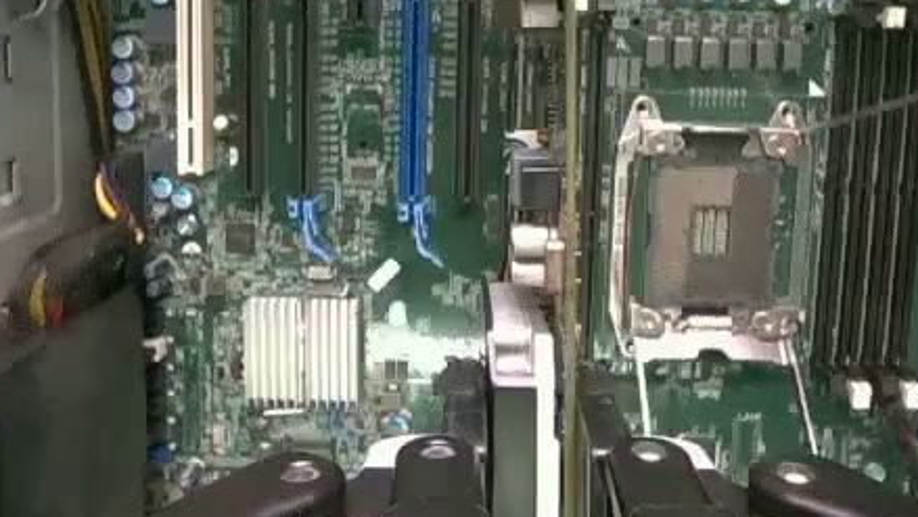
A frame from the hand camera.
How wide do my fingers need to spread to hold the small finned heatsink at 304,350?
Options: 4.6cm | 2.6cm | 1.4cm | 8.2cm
4.6cm
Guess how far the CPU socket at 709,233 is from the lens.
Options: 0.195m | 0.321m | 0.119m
0.321m
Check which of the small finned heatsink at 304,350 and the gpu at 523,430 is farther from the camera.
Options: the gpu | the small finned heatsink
the small finned heatsink
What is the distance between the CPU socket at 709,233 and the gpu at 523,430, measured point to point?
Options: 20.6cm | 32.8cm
20.6cm
